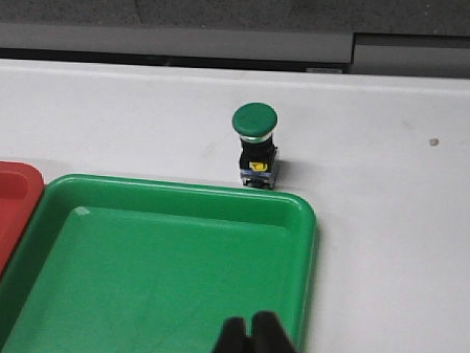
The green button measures 3.7 cm across.
